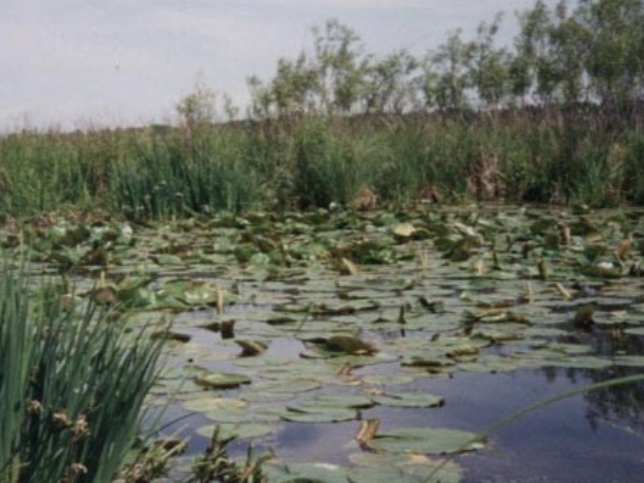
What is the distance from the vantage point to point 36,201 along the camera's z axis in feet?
25.5

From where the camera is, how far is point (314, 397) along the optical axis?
7.66ft

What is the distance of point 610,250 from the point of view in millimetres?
4946

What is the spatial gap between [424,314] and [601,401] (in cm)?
112

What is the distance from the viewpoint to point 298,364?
8.81 ft

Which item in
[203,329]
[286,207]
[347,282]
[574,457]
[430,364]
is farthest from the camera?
[286,207]

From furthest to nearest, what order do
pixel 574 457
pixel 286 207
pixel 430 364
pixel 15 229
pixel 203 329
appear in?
pixel 286 207
pixel 15 229
pixel 203 329
pixel 430 364
pixel 574 457

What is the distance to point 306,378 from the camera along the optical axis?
2.51 meters

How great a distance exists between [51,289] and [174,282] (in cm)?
192

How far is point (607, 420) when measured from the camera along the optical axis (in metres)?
2.27

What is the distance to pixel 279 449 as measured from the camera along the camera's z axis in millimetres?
2017

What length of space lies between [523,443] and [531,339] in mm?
1012

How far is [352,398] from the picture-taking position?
2320mm

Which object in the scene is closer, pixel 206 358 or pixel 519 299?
pixel 206 358

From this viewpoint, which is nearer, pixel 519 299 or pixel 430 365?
pixel 430 365

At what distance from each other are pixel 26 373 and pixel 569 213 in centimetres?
655

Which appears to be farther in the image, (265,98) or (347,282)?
(265,98)

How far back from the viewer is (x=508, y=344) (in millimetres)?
2985

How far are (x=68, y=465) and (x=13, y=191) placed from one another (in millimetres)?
6528

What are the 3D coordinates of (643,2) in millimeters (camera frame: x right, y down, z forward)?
(2761, -2093, 7611)

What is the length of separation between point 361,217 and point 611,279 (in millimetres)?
2834

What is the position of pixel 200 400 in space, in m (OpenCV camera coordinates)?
(-0.33, 0.43, 2.25)

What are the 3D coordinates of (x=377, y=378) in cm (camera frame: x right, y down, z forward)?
(16, 41, 256)
